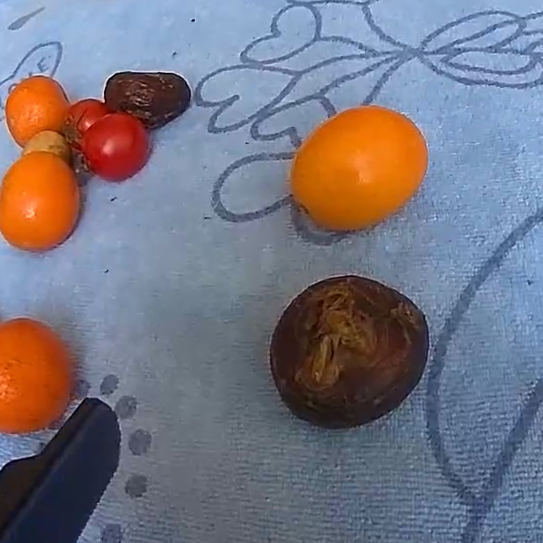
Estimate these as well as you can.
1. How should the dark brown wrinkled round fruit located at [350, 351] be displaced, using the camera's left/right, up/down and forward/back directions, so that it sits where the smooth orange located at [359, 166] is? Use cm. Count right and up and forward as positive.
+0.4, +4.9, +3.1
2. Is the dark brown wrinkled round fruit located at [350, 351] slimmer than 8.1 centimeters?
Yes
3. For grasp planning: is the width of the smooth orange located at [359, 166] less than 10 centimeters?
Yes
